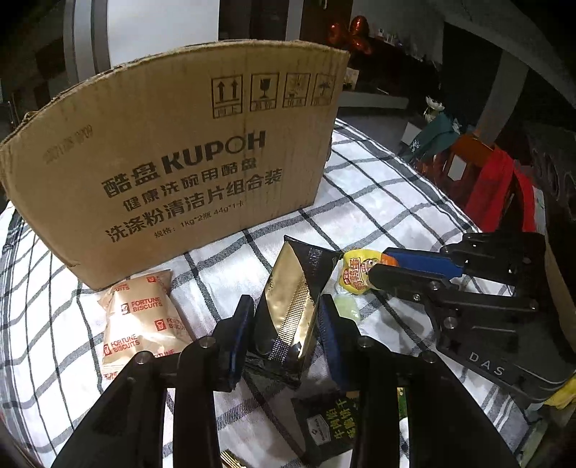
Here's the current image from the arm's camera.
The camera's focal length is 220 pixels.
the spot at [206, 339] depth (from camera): 8 centimeters
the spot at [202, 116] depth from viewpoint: 10 centimeters
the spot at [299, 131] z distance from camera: 14 centimeters
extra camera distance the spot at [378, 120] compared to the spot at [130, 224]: 222 centimeters
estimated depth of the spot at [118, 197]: 10 centimeters
